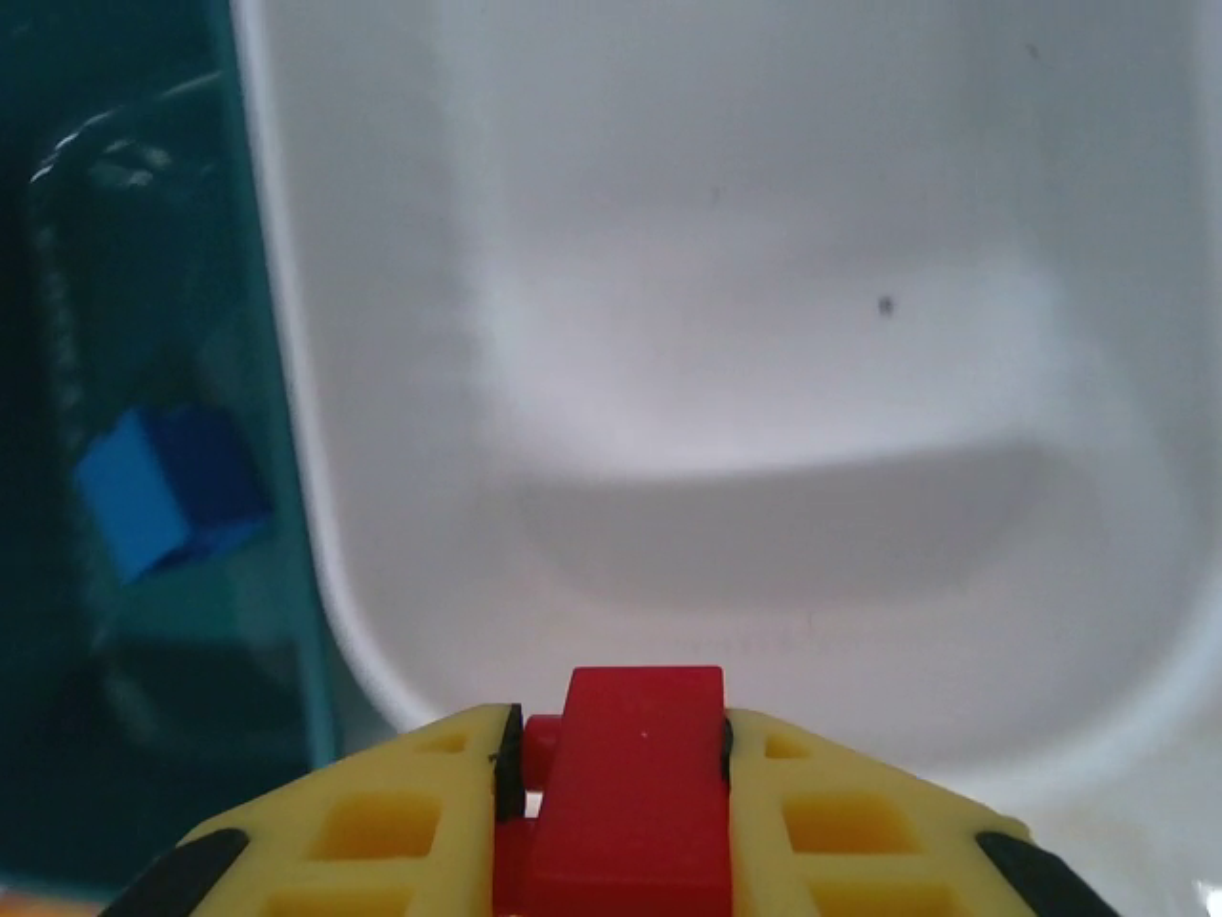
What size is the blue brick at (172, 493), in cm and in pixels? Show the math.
Real size ≈ 4.7 cm
Opposite edges: (138, 408), (199, 559)
Apparent size = √((199 − 138)² + (559 − 408)²) = 163 px
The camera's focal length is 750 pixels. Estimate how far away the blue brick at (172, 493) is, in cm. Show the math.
Depth = focal length × real size / apparent size = 750 × 4.7 / 163 = 21.6 cm
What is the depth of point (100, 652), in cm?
26.6
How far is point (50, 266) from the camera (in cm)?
25.8
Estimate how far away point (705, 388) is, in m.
0.191
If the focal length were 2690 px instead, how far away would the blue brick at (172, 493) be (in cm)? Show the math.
Depth = focal length × real size / apparent size = 2690 × 4.7 / 163 = 77.6 cm
